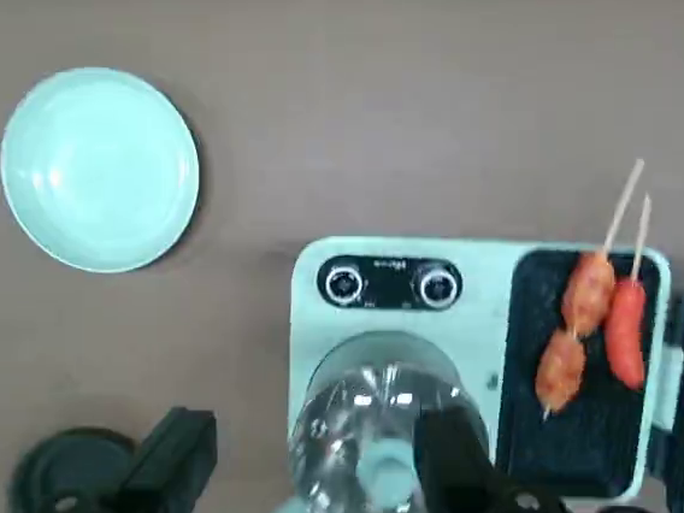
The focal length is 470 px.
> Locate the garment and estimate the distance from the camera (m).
This photo doesn't show any garment.
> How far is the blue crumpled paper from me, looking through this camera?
This image doesn't seem to have a blue crumpled paper in it.
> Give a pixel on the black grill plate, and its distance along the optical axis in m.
(587,428), 0.443 m
